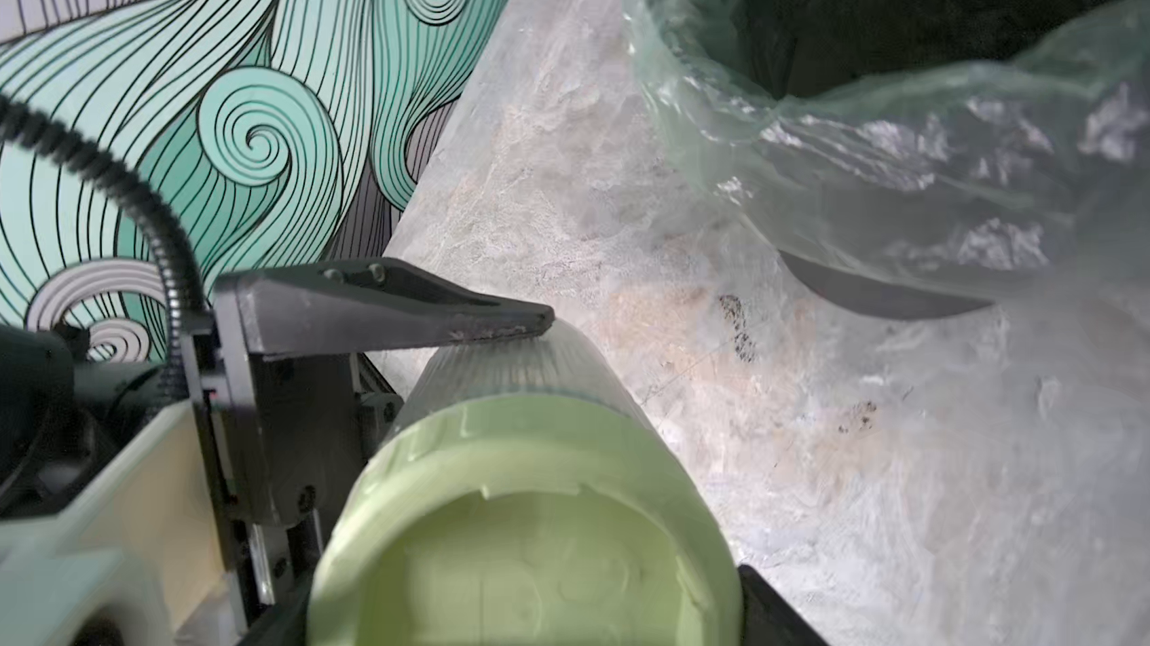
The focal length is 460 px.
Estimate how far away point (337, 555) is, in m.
0.074
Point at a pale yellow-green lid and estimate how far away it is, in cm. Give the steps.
Pixel: (527, 598)
Endpoints: (318, 568), (734, 568)
Size in pixels = 734 - 318 = 416 px
Physical size ~ 6.9 cm
Distance = focal length * physical size / size in pixels = 460 * 6.9 / 416 = 7.6 cm
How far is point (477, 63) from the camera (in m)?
0.641
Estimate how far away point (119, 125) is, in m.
0.485
